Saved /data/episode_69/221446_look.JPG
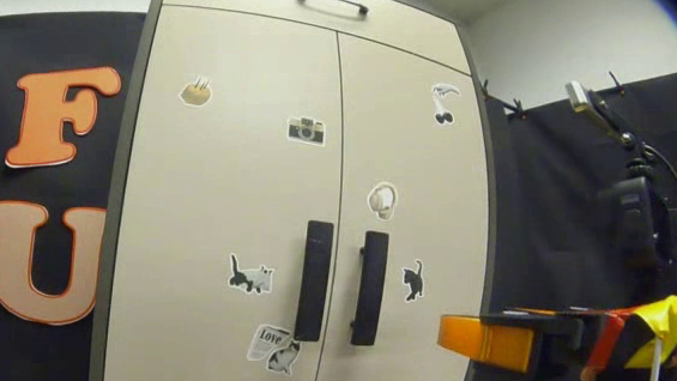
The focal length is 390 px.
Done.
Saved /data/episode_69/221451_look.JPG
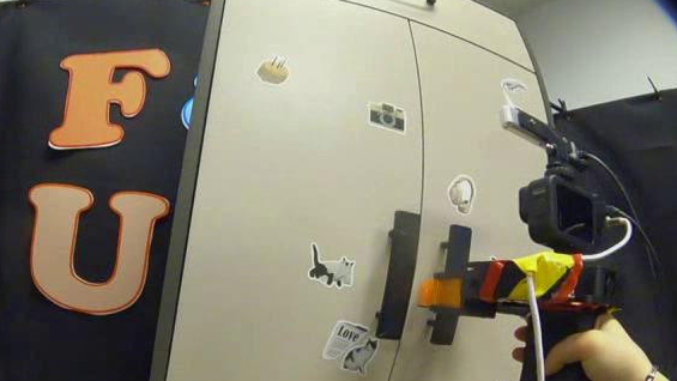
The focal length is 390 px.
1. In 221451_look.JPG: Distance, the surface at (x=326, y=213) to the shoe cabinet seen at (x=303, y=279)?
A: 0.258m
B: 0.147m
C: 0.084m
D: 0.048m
C: 0.084m
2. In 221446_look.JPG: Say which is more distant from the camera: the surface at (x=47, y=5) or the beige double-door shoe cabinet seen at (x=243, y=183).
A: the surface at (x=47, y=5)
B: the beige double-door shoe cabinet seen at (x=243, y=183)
A: the surface at (x=47, y=5)
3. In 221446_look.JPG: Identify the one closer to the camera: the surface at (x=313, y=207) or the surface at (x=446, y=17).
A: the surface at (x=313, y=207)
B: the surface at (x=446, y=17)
A: the surface at (x=313, y=207)
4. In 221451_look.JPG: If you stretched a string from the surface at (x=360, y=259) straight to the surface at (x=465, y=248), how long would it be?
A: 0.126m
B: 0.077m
A: 0.126m
